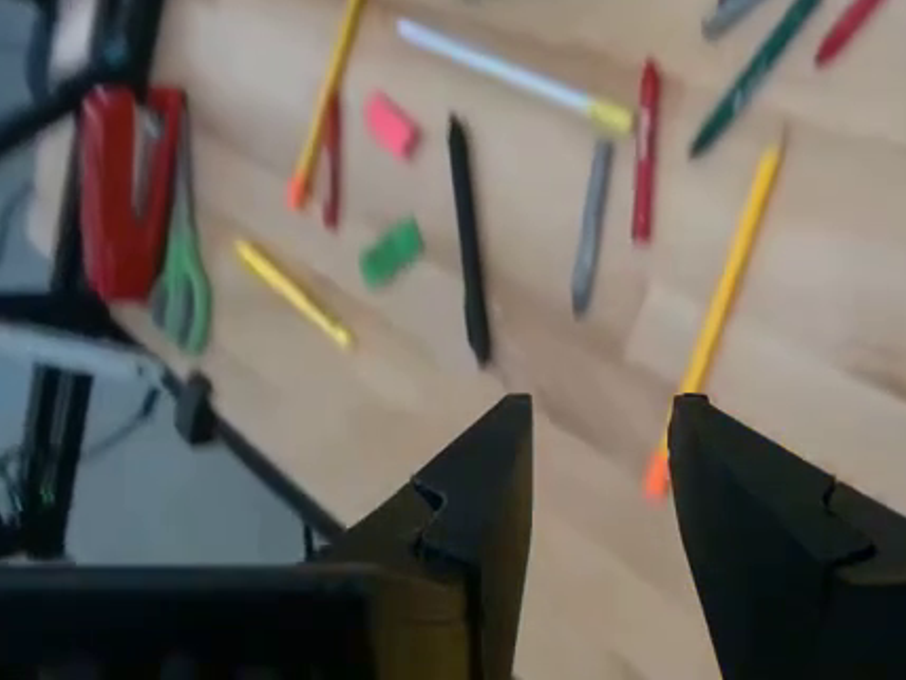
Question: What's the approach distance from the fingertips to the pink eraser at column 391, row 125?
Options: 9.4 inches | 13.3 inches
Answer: 13.3 inches

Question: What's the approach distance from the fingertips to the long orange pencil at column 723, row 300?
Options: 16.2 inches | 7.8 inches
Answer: 7.8 inches

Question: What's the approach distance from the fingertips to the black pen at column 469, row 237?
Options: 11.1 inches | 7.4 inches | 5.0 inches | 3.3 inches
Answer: 11.1 inches

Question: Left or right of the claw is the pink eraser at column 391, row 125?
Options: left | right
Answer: left

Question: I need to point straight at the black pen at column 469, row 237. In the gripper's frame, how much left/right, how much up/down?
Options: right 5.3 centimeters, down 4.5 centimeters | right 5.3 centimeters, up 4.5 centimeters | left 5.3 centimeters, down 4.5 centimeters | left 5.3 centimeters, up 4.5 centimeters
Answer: left 5.3 centimeters, down 4.5 centimeters

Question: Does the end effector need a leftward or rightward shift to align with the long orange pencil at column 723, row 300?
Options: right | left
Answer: right

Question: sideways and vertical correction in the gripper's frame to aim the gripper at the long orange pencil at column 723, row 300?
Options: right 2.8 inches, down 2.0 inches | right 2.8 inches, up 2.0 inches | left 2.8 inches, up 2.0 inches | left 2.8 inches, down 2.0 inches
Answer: right 2.8 inches, down 2.0 inches

